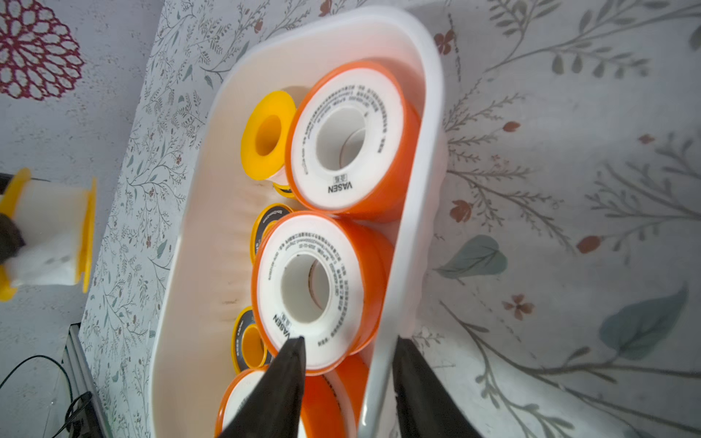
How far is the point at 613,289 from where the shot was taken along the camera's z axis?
3.90 inches

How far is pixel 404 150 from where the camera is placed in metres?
0.11

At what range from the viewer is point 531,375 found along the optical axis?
10.9 centimetres

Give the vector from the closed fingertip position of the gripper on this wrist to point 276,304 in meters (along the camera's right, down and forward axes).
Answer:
(-0.038, -0.006, 0.034)

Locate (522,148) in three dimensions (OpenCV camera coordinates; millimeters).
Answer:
(89, -31, 123)

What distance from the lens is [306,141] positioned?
135mm

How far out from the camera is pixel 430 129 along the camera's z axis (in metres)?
0.09

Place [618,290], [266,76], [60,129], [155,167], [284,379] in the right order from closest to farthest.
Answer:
[284,379]
[618,290]
[266,76]
[155,167]
[60,129]

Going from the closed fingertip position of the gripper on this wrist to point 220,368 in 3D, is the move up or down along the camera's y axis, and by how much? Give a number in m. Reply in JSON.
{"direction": "down", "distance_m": 0.061}

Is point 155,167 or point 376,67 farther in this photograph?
point 155,167

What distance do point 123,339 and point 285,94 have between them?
1.450ft

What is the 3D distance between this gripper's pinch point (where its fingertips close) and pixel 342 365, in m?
0.04

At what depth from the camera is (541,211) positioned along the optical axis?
0.379 ft

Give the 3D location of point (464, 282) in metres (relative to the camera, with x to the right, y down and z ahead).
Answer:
(0.062, 0.034, 0.129)

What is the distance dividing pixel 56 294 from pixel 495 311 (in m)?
0.81

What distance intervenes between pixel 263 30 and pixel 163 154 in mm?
248

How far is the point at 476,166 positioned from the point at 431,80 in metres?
0.06

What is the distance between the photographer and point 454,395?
12.4 cm

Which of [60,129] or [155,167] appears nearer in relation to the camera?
[155,167]

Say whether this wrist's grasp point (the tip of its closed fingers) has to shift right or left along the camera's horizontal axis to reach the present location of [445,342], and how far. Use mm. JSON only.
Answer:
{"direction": "right", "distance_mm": 52}

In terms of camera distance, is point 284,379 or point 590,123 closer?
point 284,379

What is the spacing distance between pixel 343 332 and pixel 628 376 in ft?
0.36

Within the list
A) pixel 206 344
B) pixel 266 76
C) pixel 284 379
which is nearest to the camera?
pixel 284 379

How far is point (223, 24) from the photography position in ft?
1.11

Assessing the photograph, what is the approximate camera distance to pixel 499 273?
121mm

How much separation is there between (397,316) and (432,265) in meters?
0.06

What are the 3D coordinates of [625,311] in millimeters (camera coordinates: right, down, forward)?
(110, 36, 96)
